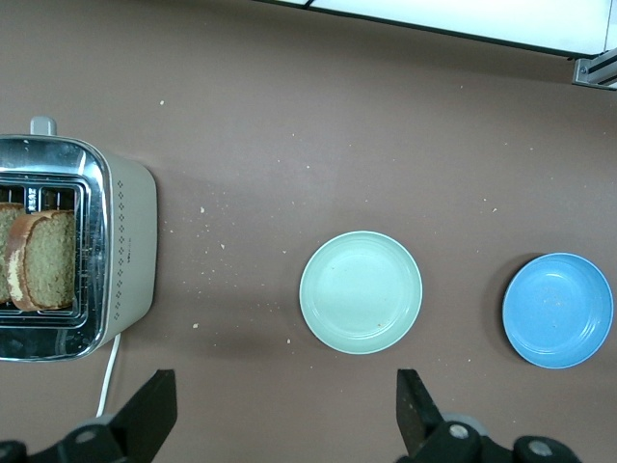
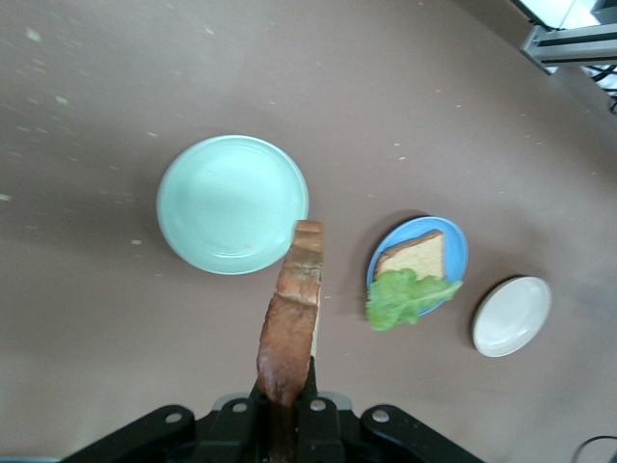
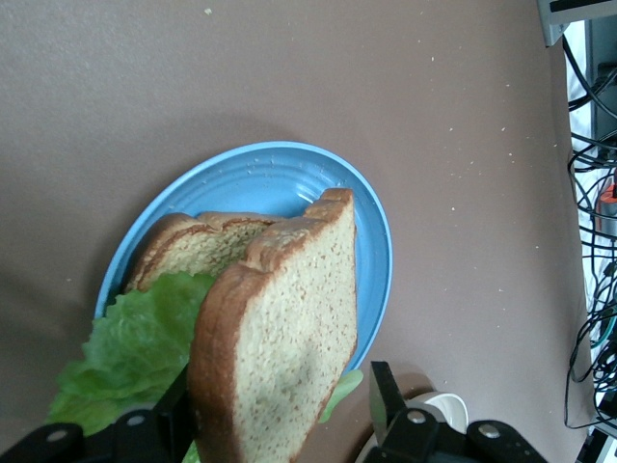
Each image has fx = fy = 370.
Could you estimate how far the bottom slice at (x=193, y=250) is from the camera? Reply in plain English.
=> The range from the camera to the bottom slice at (x=193, y=250) is 0.184 m.
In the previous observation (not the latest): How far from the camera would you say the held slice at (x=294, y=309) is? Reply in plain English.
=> Seen from the camera, the held slice at (x=294, y=309) lies at a depth of 0.137 m.
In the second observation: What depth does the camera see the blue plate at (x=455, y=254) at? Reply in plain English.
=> Judging by eye, the blue plate at (x=455, y=254) is 0.680 m from the camera.
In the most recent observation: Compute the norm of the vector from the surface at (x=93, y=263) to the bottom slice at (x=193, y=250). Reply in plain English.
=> A string stretched from the surface at (x=93, y=263) to the bottom slice at (x=193, y=250) would measure 0.049 m.
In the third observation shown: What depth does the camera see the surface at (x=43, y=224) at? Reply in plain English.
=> Judging by eye, the surface at (x=43, y=224) is 0.165 m from the camera.
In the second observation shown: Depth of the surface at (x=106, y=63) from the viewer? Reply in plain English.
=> The camera's distance to the surface at (x=106, y=63) comes out to 0.419 m.
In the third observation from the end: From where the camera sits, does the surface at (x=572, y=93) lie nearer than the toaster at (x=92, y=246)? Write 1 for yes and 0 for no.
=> 0
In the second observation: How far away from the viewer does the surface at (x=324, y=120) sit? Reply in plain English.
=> From the lens, the surface at (x=324, y=120) is about 0.526 m away.
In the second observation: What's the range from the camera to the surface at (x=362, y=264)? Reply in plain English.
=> The depth of the surface at (x=362, y=264) is 0.642 m.
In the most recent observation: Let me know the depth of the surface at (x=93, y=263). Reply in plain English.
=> Measured from the camera, the surface at (x=93, y=263) is 0.181 m away.
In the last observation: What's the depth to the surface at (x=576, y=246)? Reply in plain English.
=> The surface at (x=576, y=246) has a depth from the camera of 0.603 m.
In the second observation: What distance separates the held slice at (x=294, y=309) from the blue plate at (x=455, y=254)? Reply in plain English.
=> The Euclidean distance from the held slice at (x=294, y=309) to the blue plate at (x=455, y=254) measures 0.606 m.
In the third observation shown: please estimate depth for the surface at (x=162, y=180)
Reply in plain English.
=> Seen from the camera, the surface at (x=162, y=180) lies at a depth of 0.191 m.
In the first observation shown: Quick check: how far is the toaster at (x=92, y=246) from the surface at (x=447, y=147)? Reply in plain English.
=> The actual distance between the toaster at (x=92, y=246) and the surface at (x=447, y=147) is close to 0.537 m.
